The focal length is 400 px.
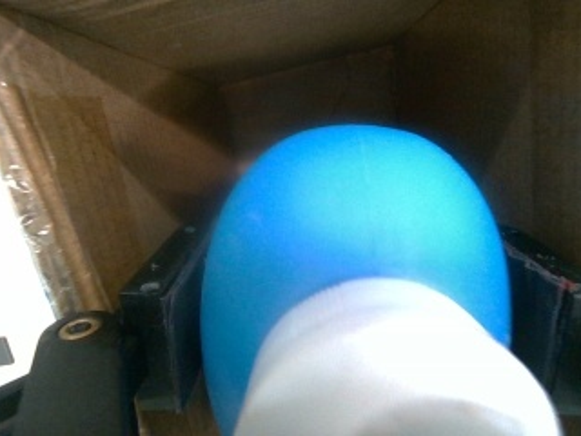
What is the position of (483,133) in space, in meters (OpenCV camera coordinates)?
(0.059, -0.026, 0.117)

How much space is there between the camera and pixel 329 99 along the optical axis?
0.210 m

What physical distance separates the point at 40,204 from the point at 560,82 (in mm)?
103

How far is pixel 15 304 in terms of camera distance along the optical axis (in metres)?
0.269

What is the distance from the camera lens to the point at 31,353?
0.277 meters

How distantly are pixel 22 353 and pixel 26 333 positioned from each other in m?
0.016

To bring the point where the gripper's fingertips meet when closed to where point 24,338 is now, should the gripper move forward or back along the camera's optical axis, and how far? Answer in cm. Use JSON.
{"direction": "forward", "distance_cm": 16.2}

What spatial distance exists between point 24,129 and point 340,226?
0.054 metres

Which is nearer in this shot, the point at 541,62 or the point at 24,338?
the point at 541,62

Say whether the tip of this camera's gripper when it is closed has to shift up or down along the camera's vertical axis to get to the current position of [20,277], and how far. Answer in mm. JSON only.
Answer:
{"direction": "down", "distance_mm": 31}

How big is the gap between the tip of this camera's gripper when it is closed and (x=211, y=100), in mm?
109

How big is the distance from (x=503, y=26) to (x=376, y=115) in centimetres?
11.3

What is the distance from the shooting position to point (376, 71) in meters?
0.205

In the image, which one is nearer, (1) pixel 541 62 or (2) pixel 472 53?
(1) pixel 541 62

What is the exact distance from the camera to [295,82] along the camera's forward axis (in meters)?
0.209

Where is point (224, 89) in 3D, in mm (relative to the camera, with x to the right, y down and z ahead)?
(-34, -67, 208)

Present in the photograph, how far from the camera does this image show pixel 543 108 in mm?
87

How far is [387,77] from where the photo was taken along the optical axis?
0.205 meters

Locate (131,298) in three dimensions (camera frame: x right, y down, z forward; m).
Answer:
(-0.027, 0.014, 0.068)

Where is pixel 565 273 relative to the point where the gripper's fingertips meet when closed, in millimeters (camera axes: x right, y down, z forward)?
(35, 2, -45)

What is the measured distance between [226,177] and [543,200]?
0.469ft

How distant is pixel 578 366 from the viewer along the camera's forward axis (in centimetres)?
6.7

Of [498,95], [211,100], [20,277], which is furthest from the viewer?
[20,277]

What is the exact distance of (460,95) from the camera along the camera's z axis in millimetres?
128

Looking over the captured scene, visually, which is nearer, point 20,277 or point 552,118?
point 552,118

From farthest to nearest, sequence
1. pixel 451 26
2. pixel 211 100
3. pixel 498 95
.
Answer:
pixel 211 100 > pixel 451 26 > pixel 498 95
